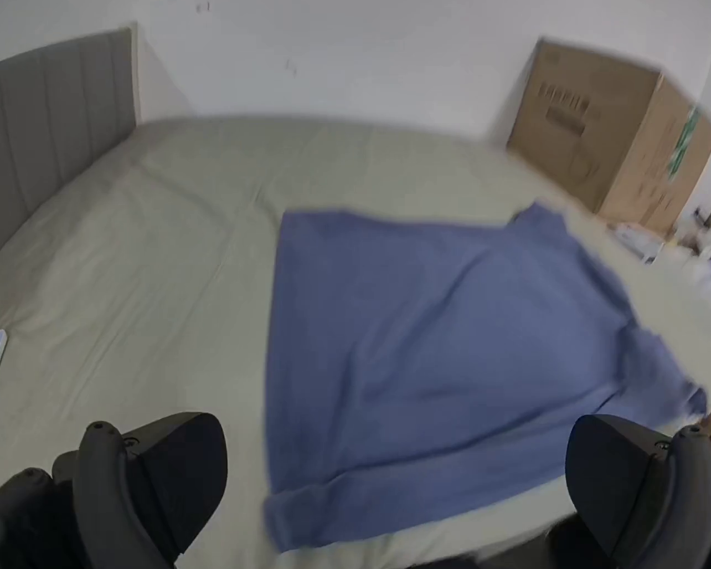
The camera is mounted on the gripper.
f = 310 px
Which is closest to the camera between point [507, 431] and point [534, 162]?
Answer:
point [507, 431]
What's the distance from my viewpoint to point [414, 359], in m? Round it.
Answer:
0.33 meters
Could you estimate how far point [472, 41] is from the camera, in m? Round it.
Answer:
0.87 meters
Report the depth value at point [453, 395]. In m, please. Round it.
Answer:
0.31 meters
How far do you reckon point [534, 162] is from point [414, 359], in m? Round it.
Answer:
1.07 meters
